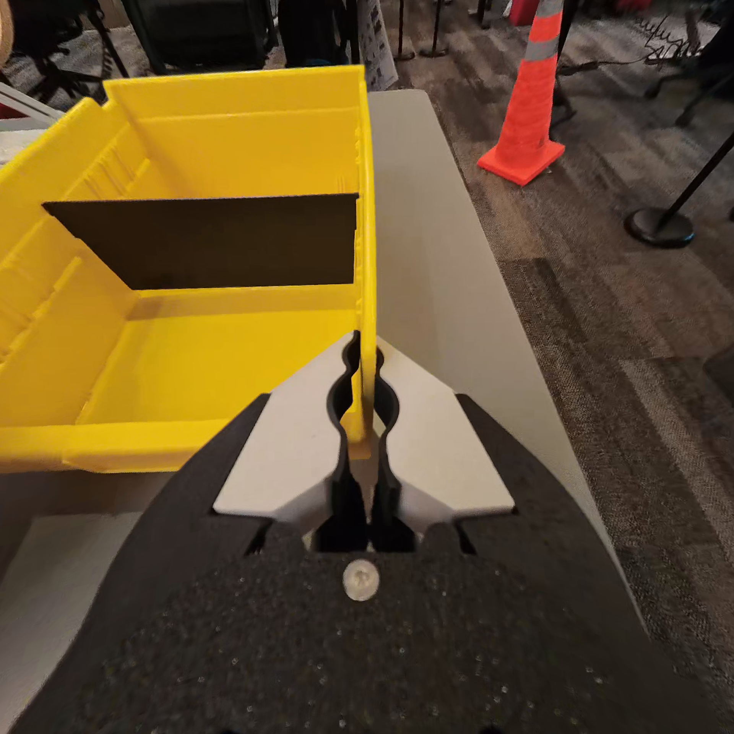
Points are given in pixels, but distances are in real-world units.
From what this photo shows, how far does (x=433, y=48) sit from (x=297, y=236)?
138.37 inches

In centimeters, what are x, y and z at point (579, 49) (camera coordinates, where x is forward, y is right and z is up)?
(248.1, 171.1, 255.4)

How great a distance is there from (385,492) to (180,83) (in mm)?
345

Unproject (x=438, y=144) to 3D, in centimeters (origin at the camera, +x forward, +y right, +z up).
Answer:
(38.5, 9.0, 27.8)

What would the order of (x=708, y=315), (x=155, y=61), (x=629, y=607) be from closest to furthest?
1. (x=629, y=607)
2. (x=708, y=315)
3. (x=155, y=61)

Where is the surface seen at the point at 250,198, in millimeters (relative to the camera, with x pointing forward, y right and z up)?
(190, -72, 103)

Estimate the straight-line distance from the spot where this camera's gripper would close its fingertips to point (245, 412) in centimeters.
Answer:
7.8

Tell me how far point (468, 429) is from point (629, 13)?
5.055m

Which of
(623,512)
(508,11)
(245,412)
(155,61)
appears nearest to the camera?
(245,412)

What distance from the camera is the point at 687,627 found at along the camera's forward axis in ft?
2.097

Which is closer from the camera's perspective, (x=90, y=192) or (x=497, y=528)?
(x=497, y=528)

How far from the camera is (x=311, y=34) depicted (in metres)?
1.688

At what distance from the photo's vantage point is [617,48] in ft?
8.088

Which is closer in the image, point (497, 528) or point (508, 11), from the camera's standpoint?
point (497, 528)

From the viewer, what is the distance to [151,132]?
0.269 meters

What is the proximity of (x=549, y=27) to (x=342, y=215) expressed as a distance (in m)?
1.620

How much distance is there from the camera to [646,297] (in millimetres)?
1101

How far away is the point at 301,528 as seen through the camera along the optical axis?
69 mm

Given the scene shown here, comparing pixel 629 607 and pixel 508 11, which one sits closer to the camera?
pixel 629 607

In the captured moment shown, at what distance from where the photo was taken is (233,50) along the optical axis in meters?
1.335

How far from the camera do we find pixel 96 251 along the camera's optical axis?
0.722 feet

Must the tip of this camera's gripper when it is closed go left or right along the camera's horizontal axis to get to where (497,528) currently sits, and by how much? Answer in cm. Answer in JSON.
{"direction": "right", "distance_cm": 2.7}

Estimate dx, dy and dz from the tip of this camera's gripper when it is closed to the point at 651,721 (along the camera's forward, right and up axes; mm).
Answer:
(-115, 35, -58)

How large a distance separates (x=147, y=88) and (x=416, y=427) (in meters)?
0.347

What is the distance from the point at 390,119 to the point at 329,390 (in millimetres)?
485

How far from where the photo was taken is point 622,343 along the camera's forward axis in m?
1.006

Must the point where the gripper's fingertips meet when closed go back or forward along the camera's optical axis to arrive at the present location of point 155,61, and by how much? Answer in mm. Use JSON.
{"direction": "forward", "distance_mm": 1134}
